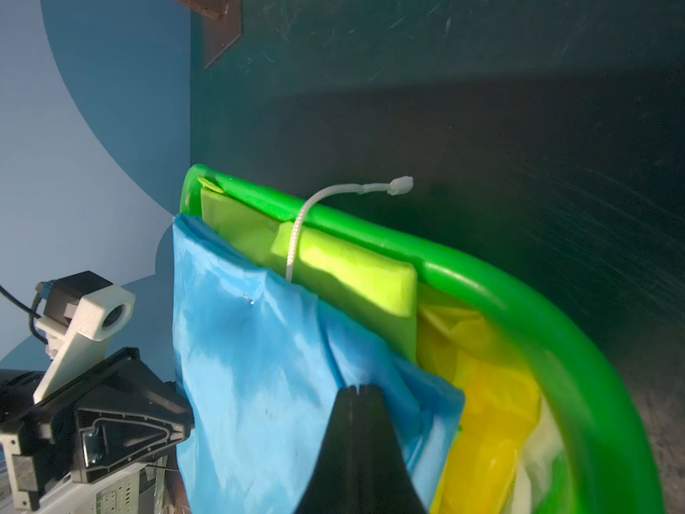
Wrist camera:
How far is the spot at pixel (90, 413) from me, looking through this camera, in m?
0.214 meters.
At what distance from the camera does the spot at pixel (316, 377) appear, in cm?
10.3 centimeters.
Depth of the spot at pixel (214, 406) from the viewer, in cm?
16.4 centimeters.
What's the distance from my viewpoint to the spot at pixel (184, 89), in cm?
57.0 centimeters.
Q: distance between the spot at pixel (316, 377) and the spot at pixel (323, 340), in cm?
1.3 centimeters.
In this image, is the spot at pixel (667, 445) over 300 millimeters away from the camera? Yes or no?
No.
